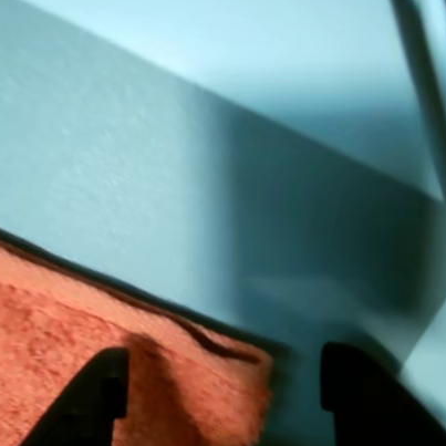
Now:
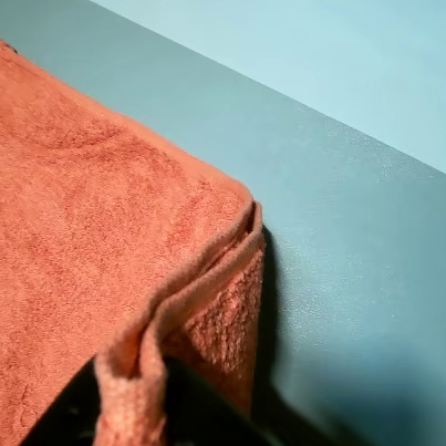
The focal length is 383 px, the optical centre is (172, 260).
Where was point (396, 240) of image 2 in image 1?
[23, 196]
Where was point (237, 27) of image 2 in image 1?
out of view
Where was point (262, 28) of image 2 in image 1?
out of view
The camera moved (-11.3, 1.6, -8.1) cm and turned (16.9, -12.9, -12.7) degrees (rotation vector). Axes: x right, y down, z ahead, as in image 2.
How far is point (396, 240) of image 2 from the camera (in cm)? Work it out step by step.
Match in image 1: (23, 196)
Lens distortion: small
With the camera's turn undone = (23, 196) rotated by (-16.9, 12.9, 12.7) degrees = (121, 290)
Parallax in x = 121 − 396 = -275 px
Pixels from centre = 121 − 172 = -51 px
Depth = (focal length × move right − pixels from centre × move ahead) / parallax = (383 × (-11.3) − (-51) × (-8.1)) / (-275) = (-4327.9 − 413.1) / (-275) = -4741 / (-275) = 17.2 cm
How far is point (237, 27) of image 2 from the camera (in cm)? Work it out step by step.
Match in image 1: out of view, so can't triangulate
Estimated depth ≈ 21.1 cm
